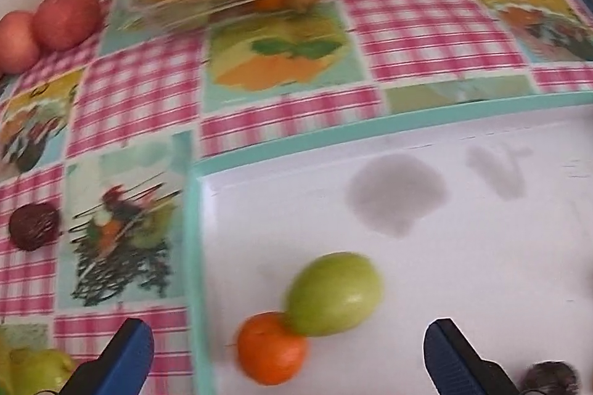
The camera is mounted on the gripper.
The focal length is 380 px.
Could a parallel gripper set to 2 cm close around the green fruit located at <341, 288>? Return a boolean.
False
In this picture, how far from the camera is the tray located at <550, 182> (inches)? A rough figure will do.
Approx. 8 in.
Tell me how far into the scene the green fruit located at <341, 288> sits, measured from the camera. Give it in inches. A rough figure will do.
Approx. 7 in.
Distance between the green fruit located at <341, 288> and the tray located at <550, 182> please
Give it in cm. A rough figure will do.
Approx. 16 cm.
